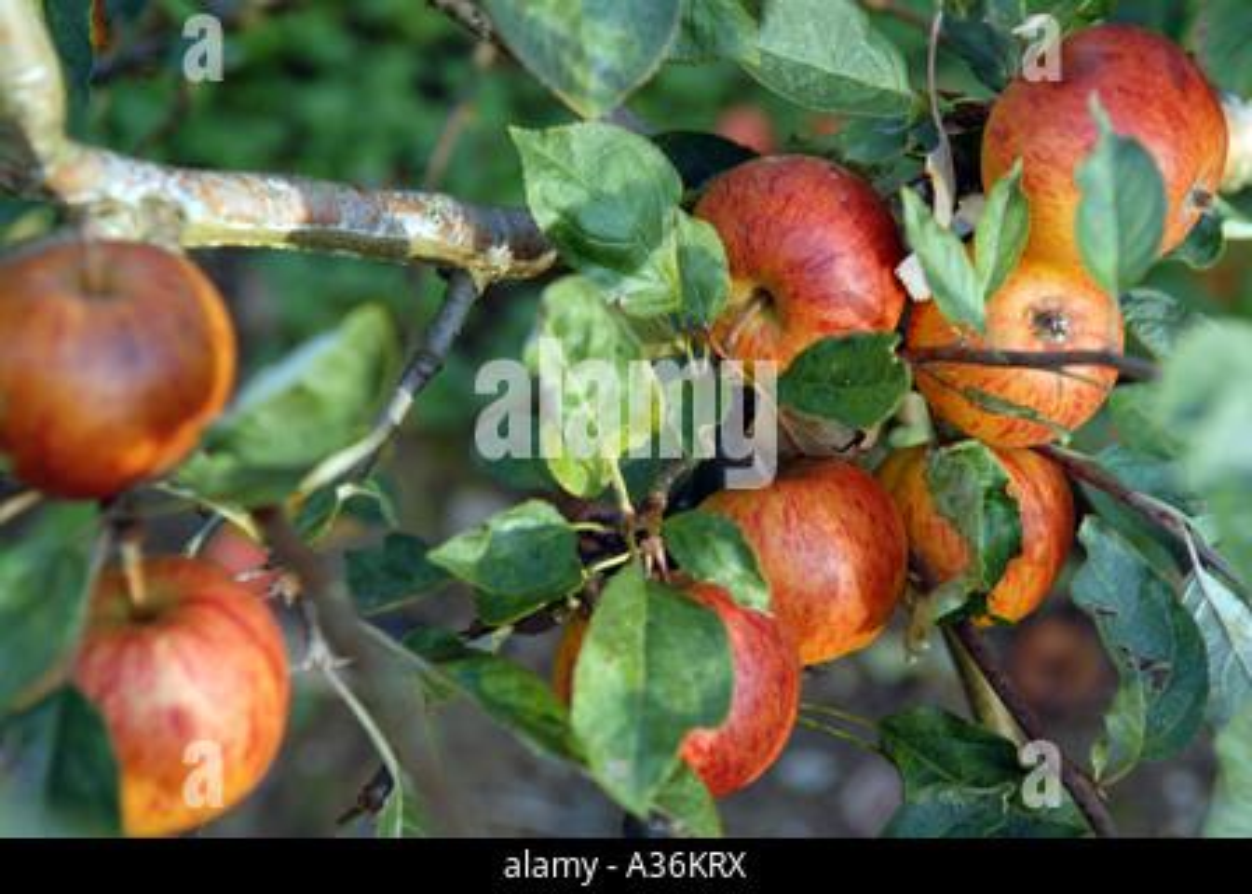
How far does the green leaf at (1141, 646) extend at its longest?
79 millimetres

The apple stem at (135, 574) length?
22 millimetres

Any idea how wide the tree branch at (1015, 702) is?
7 millimetres

Looking at the apple at (183, 691), how wide is it?
70 millimetres

Is the thin twig at (364, 660) or is the green leaf at (1141, 646) the farther one from the camera?
the green leaf

Estimate the distance that separates the green leaf at (1141, 646) and the apple stem at (135, 574).
314 millimetres

